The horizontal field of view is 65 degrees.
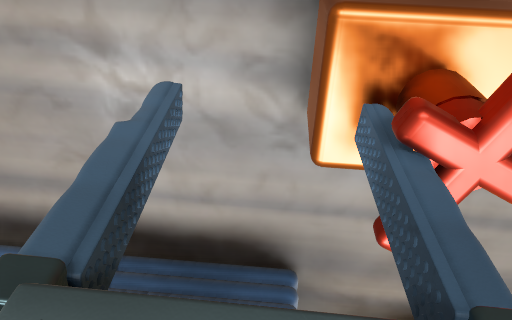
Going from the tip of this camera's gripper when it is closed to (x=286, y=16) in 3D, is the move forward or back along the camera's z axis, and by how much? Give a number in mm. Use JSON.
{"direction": "forward", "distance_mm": 45}

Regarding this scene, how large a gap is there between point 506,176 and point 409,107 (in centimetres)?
3.8

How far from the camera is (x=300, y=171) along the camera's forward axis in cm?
26.0

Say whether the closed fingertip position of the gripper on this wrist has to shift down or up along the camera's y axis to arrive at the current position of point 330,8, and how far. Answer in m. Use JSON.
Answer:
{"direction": "up", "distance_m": 0.039}

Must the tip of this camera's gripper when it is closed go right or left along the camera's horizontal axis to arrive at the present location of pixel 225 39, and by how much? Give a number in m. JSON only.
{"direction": "left", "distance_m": 0.023}

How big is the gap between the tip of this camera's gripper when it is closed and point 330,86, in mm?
27

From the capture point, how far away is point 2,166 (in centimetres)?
27.7

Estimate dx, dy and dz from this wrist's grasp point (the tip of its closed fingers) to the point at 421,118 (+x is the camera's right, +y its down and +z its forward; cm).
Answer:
(4.3, 0.8, -4.7)

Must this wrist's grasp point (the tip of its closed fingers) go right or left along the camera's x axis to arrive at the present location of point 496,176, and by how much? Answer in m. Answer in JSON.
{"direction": "right", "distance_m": 0.070}

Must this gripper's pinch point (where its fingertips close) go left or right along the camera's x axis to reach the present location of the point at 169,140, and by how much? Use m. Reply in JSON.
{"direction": "left", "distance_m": 0.038}

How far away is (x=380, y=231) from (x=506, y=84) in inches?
2.47

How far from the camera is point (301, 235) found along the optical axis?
0.945 feet

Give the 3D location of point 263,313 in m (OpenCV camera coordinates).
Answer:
(0.001, 0.024, 0.062)

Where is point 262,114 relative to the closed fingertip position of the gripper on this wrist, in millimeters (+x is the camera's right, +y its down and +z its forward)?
(-2, -7, 75)

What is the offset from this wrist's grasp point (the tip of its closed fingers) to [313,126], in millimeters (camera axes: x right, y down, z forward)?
(20, 5, 17)

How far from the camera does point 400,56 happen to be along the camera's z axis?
15.8cm

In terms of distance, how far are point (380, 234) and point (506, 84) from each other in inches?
2.49

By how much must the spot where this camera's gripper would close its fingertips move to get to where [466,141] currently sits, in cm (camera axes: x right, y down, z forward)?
(5.8, 1.4, -4.5)

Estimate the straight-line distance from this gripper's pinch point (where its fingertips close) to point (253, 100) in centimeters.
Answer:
7.3

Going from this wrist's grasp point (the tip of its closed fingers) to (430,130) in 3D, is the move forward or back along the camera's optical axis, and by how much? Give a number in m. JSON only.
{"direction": "back", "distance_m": 0.046}
